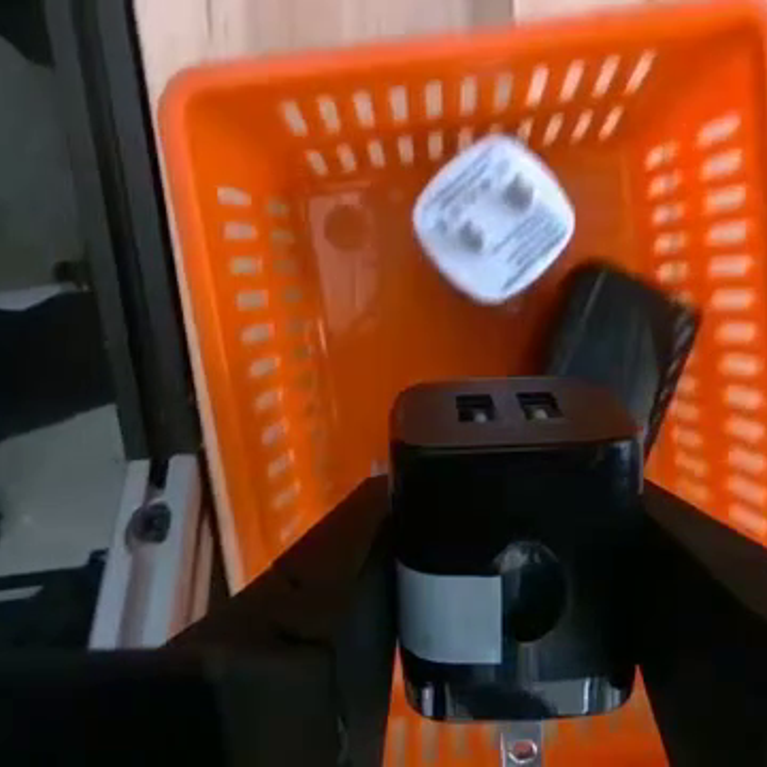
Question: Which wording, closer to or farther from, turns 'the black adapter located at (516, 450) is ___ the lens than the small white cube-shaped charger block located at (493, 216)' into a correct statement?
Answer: closer to

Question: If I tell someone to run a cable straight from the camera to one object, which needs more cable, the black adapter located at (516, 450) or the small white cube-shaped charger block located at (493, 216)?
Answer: the small white cube-shaped charger block

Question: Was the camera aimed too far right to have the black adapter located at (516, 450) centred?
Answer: no

